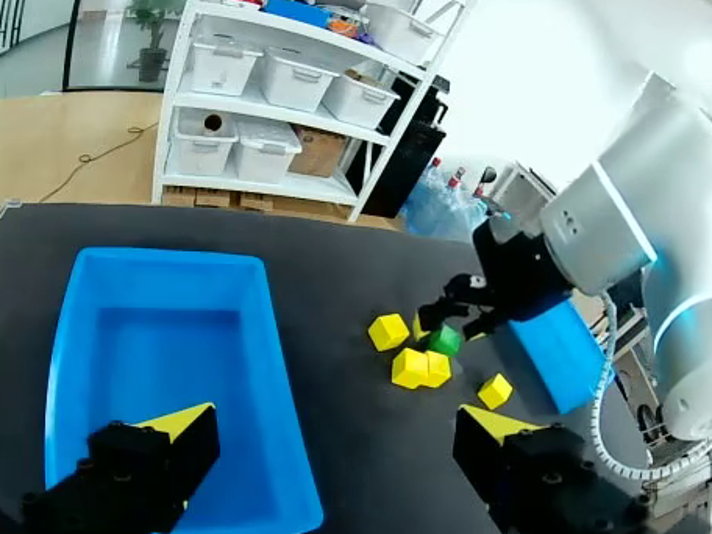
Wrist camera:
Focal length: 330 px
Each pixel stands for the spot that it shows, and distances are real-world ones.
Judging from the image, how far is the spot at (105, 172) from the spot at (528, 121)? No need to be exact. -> Approximately 311 centimetres.
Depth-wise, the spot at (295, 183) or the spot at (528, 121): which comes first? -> The spot at (295, 183) is closer.
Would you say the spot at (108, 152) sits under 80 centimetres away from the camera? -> No
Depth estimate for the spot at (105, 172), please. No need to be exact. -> 130 centimetres, roughly.
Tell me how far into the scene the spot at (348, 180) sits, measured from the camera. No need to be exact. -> It's about 194 centimetres away.
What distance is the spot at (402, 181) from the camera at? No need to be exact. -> The depth is 194 centimetres.
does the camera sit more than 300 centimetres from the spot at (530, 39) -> No
